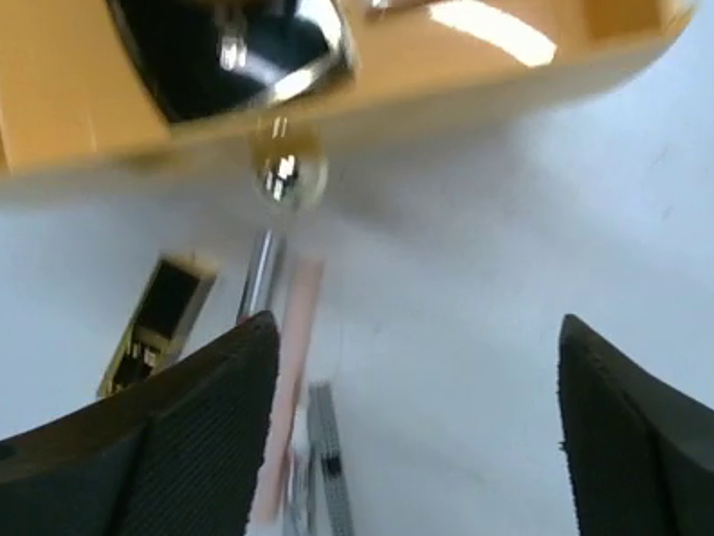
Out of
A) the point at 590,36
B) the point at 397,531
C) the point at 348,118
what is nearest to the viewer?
the point at 348,118

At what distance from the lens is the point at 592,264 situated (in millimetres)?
330

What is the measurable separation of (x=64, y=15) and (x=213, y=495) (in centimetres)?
20.3

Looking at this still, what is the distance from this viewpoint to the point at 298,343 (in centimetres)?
34.6

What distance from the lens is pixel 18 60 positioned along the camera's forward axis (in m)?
0.256

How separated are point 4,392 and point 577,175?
0.984ft

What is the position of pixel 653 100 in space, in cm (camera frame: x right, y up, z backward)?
(14.2, 8.1, -32.2)

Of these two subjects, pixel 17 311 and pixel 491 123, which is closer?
pixel 491 123

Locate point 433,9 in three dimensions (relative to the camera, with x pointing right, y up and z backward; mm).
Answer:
(26, 88, -236)

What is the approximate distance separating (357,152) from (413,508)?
175 millimetres

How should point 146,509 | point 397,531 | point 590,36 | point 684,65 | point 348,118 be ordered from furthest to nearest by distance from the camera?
1. point 397,531
2. point 684,65
3. point 590,36
4. point 348,118
5. point 146,509

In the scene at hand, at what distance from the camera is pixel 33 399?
369 mm

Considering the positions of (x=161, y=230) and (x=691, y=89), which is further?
(x=161, y=230)

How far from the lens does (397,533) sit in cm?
34.9

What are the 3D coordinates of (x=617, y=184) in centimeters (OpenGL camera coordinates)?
(12.5, 4.0, -32.6)

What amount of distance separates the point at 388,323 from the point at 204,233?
3.90 inches

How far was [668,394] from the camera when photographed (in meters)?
0.095

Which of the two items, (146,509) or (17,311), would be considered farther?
(17,311)

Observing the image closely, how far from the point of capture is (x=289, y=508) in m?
0.350

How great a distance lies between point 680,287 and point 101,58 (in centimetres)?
26.7

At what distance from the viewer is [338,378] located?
1.144 feet

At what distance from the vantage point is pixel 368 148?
34.0cm

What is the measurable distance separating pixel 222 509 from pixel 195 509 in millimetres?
13
